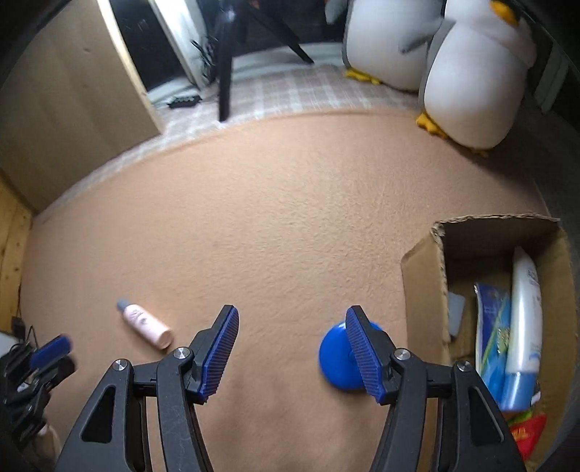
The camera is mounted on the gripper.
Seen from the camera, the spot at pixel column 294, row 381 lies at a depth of 14.2 cm.
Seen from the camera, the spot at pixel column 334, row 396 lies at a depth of 13.5 cm.
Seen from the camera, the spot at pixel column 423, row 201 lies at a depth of 17.1 cm.
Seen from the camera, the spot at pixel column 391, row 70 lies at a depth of 19.9 cm.
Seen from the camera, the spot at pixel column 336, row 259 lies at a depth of 16.7 cm.
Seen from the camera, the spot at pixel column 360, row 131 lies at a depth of 20.6 cm.
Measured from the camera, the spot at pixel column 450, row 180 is 17.4 cm away.
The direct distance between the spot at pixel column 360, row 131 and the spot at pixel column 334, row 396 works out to 24.6 cm.
